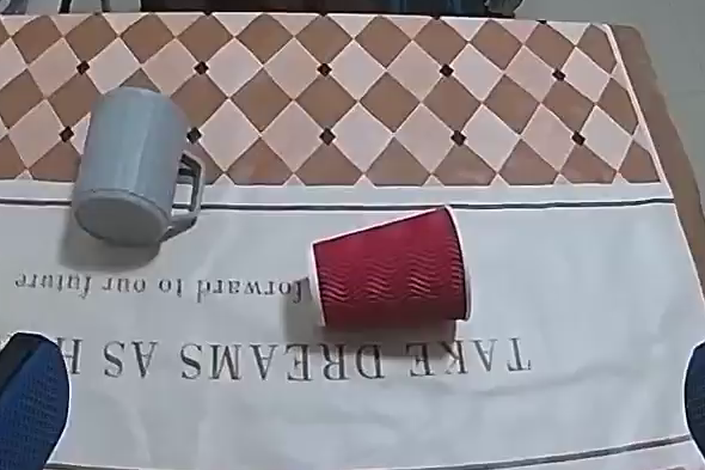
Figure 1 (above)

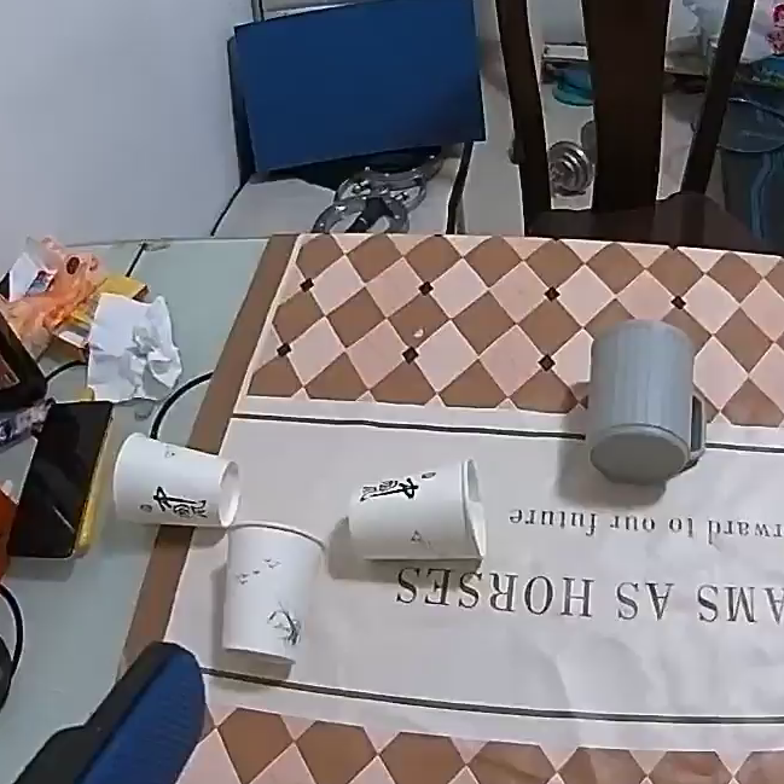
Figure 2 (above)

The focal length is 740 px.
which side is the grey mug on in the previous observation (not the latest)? left
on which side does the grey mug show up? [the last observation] right
